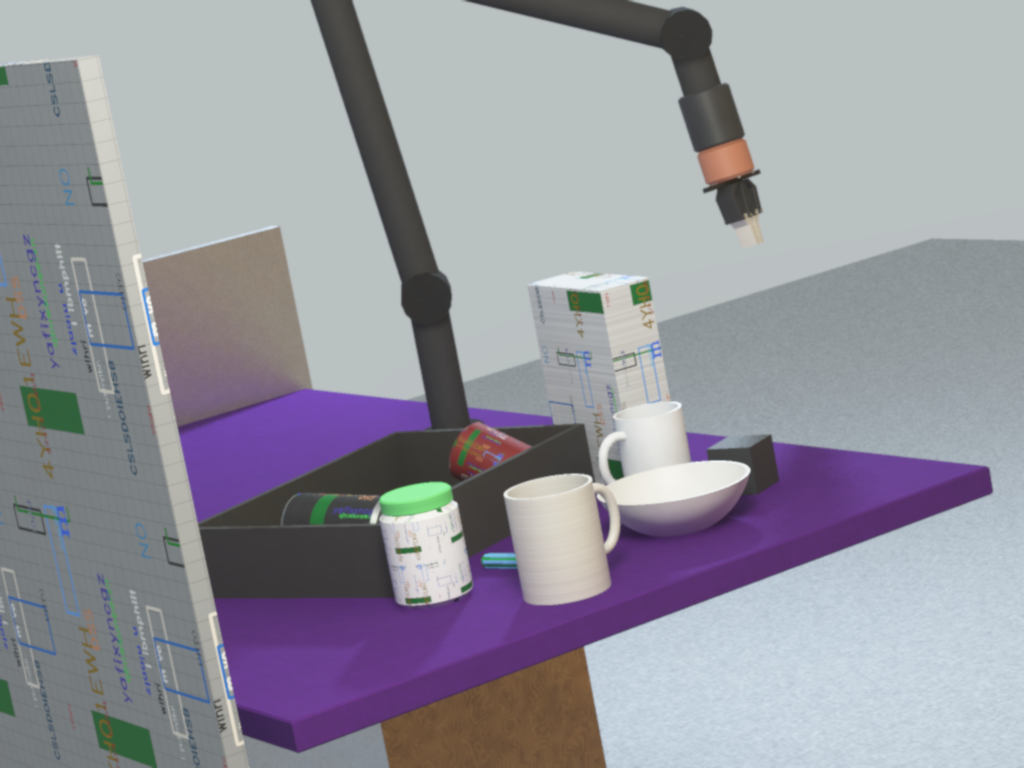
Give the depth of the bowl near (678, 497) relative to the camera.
3.02 m

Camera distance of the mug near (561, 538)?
2.75 m

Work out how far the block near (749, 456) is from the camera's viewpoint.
3.04 m

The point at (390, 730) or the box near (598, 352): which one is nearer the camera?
the box near (598, 352)

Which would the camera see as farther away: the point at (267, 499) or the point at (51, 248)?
the point at (267, 499)

